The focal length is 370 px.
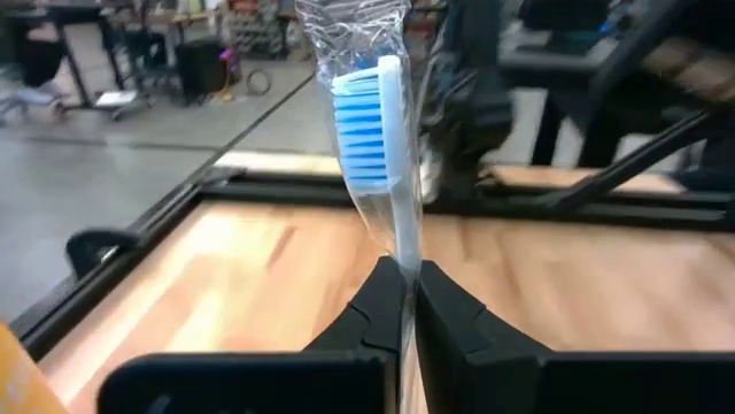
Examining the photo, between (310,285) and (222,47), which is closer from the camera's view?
(310,285)

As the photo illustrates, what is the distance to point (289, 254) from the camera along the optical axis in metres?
0.427

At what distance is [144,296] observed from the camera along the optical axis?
1.206 feet

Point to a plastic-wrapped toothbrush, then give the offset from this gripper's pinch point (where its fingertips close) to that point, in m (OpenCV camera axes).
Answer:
[373,115], offset (-0.009, -0.043, -0.016)

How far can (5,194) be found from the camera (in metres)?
2.181

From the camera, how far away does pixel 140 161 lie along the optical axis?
8.545ft

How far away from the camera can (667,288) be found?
1.251 feet

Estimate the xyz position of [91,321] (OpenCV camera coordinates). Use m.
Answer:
(-0.257, 0.102, 0.339)

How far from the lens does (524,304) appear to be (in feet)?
1.185

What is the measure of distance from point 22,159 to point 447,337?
11.777 feet

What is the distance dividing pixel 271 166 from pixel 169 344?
0.345m

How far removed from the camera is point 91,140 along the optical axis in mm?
2930

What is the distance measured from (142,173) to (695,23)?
283.7 centimetres

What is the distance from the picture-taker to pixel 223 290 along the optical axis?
377mm

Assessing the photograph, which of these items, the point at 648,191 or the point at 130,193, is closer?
the point at 648,191

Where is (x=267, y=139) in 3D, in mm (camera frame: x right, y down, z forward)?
(-827, -566, 2973)

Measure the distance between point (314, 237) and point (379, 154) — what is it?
37.1 cm

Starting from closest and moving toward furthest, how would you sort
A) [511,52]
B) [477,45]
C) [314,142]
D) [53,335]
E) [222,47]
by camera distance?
[53,335], [477,45], [511,52], [314,142], [222,47]
